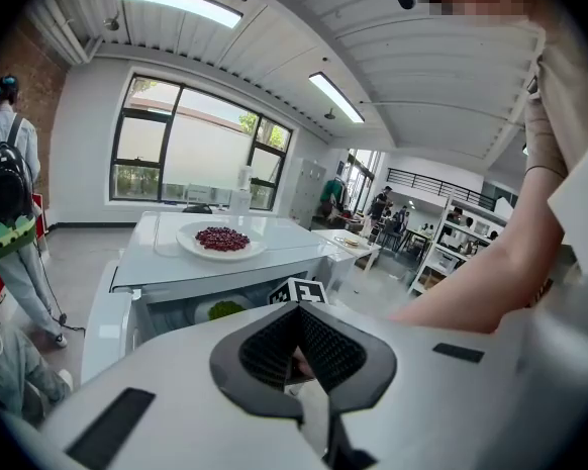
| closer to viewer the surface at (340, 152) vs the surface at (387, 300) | surface at (387, 300) |
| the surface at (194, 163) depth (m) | 2.49 |
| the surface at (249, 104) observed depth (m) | 2.45 |
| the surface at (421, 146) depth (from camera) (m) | 2.34 |
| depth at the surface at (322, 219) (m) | 4.75 |
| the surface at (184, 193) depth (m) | 2.59 |
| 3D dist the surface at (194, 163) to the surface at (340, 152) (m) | 4.21 |
